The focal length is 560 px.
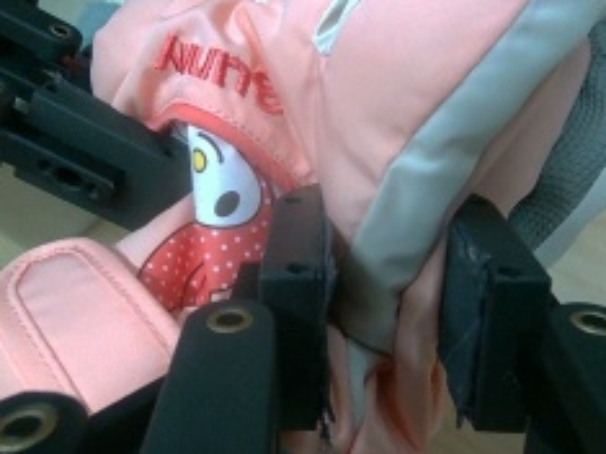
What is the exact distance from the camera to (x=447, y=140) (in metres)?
0.08

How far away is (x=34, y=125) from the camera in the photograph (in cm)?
11.5

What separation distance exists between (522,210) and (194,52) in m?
0.08

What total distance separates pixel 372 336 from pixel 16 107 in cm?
8.3

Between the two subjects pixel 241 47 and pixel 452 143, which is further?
pixel 241 47

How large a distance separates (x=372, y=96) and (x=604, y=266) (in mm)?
187

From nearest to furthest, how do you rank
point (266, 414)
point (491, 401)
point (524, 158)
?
point (266, 414) → point (491, 401) → point (524, 158)

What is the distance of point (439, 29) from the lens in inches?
3.00

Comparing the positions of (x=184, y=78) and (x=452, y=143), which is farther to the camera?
(x=184, y=78)

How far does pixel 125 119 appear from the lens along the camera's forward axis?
0.11 metres

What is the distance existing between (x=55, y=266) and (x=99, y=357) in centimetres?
2.0

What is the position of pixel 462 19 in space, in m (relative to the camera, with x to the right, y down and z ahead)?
(0.022, -0.028, 0.074)

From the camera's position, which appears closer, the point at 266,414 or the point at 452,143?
the point at 266,414

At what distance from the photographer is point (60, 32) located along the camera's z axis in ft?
0.46

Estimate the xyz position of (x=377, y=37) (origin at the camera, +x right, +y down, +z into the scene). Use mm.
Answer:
(11, -28, 82)

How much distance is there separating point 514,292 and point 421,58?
0.113 ft

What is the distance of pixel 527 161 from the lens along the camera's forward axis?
10.4 cm

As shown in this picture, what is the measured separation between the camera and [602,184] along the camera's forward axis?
0.391ft

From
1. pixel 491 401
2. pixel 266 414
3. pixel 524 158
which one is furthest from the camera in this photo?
pixel 524 158

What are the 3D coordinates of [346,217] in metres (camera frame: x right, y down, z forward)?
(0.007, -0.002, 0.093)

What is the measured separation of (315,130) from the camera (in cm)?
9.8

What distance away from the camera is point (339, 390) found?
95 mm

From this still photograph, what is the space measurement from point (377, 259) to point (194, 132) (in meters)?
0.04
